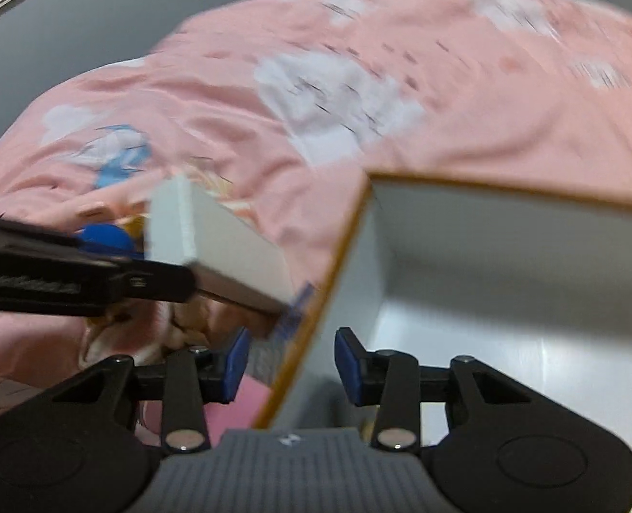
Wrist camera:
Operator: nearer the camera? the surface at (155, 33) or the box at (326, 291)
Robot: box at (326, 291)
Operator: Between the surface at (96, 140) and the surface at (472, 296), which is at greater depth?
Robot: surface at (96, 140)
Operator: Distance between the box at (326, 291) and the surface at (501, 295) please
Measure in millimeters. Just the number.
Robot: 162
Operator: Depth-wise, which is further back, the surface at (303, 226) or the surface at (70, 11)?
Robot: surface at (70, 11)
Operator: I'd like to know which is nearer the camera: the surface at (326, 73) or the surface at (501, 295).
Robot: surface at (501, 295)
Operator: how far apart the surface at (70, 11) and the surface at (303, 226)
Measure in millimeters. Just the number.
Robot: 1391
